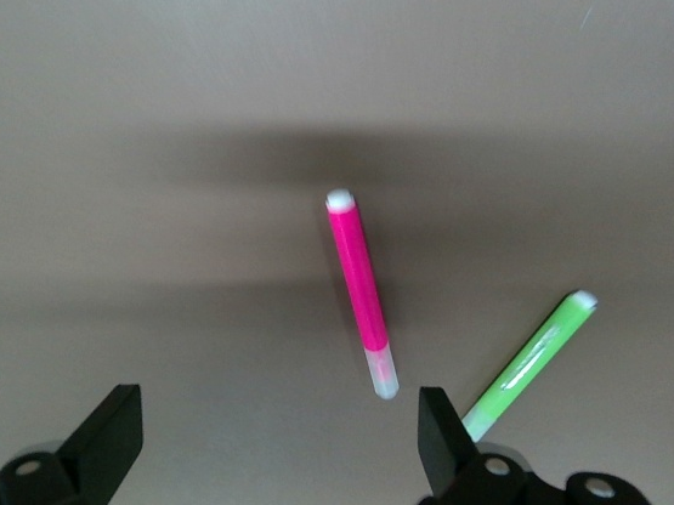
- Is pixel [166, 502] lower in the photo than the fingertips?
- Yes
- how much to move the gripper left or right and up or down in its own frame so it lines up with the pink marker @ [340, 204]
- Right by 2.6 cm / up by 6.1 cm
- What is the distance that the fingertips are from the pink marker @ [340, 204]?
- About 12.2 cm
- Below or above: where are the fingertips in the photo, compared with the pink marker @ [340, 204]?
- Below
